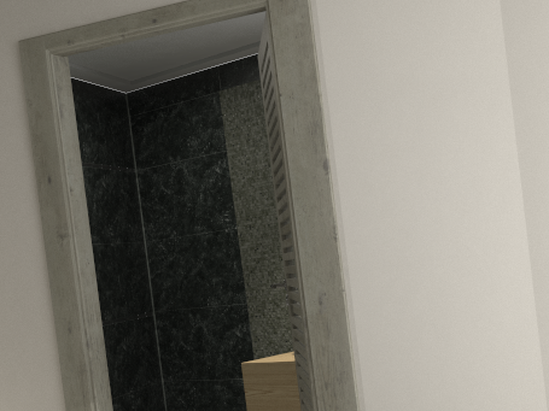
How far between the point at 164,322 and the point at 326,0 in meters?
4.35

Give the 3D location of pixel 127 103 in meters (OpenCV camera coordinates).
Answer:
(-1.14, -0.79, 8.41)

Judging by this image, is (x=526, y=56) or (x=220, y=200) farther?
(x=220, y=200)

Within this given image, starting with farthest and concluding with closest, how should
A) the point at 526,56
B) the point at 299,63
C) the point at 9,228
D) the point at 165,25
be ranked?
the point at 9,228 > the point at 165,25 > the point at 299,63 > the point at 526,56

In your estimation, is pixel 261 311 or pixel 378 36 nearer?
pixel 378 36

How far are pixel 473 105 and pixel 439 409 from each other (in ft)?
4.06

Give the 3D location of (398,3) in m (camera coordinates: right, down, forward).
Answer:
(0.51, -0.82, 4.31)

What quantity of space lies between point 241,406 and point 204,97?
2283 millimetres

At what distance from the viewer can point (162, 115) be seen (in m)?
8.14

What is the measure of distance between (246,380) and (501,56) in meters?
3.26

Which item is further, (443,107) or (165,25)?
(165,25)

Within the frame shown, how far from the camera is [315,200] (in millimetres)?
4395

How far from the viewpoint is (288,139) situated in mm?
4452

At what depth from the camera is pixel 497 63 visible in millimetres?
4186

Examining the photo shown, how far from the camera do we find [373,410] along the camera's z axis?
14.1 feet

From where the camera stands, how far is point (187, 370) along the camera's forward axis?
808 cm

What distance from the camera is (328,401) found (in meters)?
4.37

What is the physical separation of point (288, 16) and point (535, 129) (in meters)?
1.12

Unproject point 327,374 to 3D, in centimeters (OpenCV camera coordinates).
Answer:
(22, 71, 438)

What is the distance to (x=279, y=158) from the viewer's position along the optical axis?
4.94 metres

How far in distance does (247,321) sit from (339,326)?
10.9 ft

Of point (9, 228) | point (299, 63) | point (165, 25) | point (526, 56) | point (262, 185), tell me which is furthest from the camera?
point (262, 185)

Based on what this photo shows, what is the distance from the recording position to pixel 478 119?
4205 millimetres
